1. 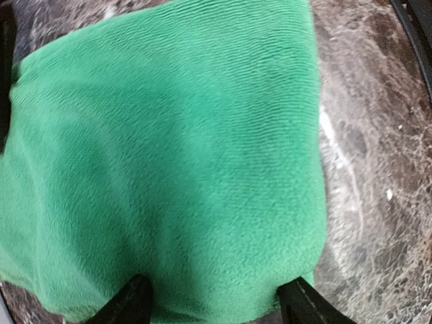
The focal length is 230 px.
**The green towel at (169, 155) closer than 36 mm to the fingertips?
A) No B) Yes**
A

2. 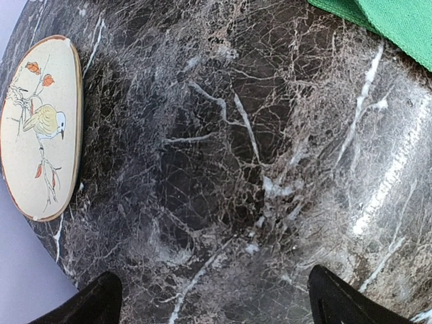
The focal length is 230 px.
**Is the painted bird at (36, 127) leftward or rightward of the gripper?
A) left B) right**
A

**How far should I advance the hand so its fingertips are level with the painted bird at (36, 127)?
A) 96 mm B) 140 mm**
B

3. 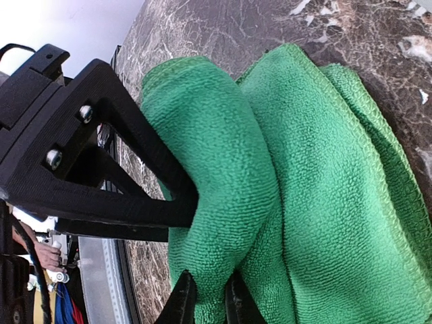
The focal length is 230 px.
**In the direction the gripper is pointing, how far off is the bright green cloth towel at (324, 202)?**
6 mm

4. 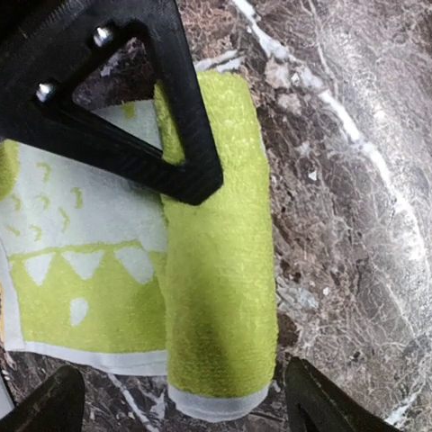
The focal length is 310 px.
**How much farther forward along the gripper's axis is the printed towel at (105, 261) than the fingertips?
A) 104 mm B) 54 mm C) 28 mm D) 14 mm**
B

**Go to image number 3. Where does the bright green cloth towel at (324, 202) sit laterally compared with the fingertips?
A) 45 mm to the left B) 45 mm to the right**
B

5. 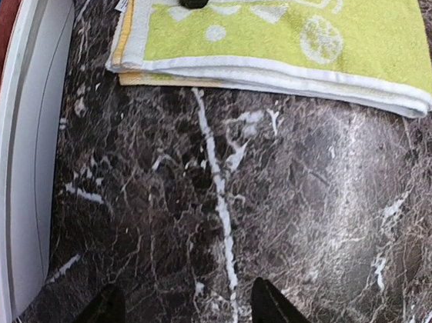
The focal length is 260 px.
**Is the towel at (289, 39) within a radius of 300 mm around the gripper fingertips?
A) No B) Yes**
B

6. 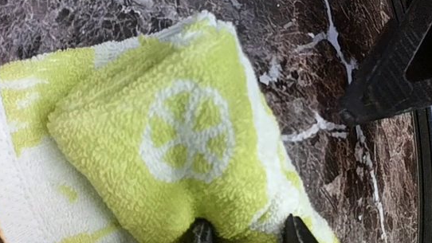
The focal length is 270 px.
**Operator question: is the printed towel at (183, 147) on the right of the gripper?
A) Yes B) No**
B

